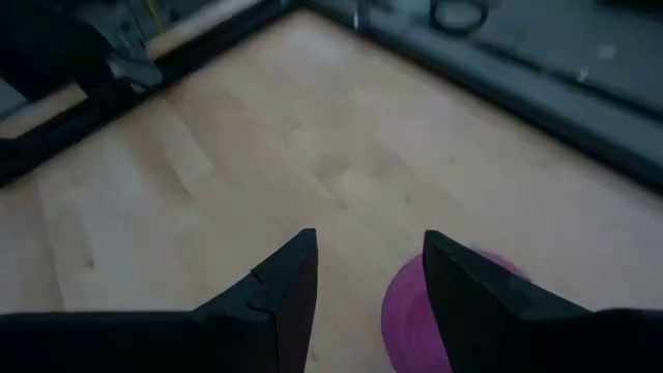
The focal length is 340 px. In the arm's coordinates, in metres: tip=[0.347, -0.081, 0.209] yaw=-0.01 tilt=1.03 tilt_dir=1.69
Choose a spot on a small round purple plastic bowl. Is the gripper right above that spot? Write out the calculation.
Small round purple plastic bowl: pixel (410, 335)
Going straight down, the gripper lands at: (399, 367)
Offset right in the picture: about 0.013 m
Offset up in the picture: about 0.024 m
Picture right, in the arm's axes = (cos(yaw), sin(yaw)) = (cos(-0.01), sin(-0.01)) = (1.000, -0.010)
Picture up, in the arm's axes = (-sin(yaw), cos(yaw)) = (0.010, 1.000)
Move = offset right * picture right + offset up * picture up = 0.013 * (1.000, -0.010) + 0.024 * (0.010, 1.000) = (0.013, 0.024) m
Goal = tip + move = (0.347, -0.081) + (0.013, 0.024) = (0.360, -0.057) m
Length of the move = sqrt(0.013^2 + 0.024^2) = 0.027 m
Lined up (within 0.02 m)? 0.027 >= 0.02, so no
